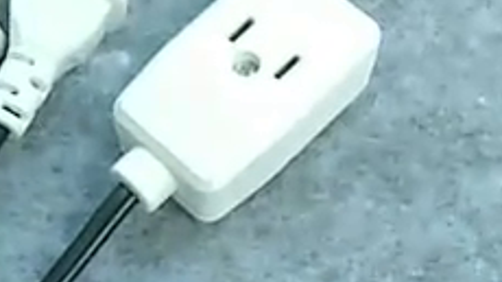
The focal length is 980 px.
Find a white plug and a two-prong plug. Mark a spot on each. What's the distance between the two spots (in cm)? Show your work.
White plug: pixel (243, 88), depth ≈ 18.0 cm
Two-prong plug: pixel (64, 7), depth ≈ 19.7 cm
Gap in the image plane ≈ 4.0 cm
Depth gap = 19.7 − 18.0 = 1.7 cm
Total distance = √(gap in the image plane² + depth gap²) = √(4.0² + 1.7²) = 4.3 cm
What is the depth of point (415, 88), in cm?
20.8
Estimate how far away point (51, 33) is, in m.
0.195
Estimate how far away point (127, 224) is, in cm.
19.1
